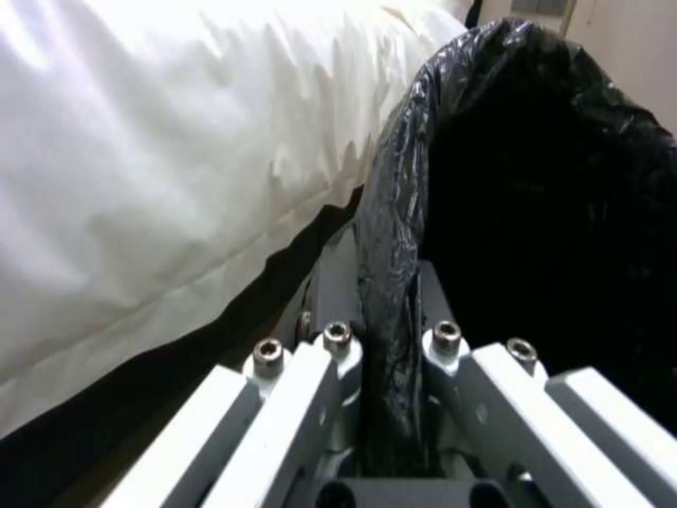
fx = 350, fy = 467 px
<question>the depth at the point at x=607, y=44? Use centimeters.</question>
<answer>113.6</answer>
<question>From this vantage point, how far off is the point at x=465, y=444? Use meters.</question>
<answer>0.087</answer>
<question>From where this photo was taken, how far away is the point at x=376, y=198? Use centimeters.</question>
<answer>11.7</answer>
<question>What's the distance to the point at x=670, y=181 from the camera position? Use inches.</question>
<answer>6.5</answer>
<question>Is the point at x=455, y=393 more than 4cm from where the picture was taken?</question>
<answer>Yes</answer>
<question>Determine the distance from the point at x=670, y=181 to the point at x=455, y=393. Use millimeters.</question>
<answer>162</answer>
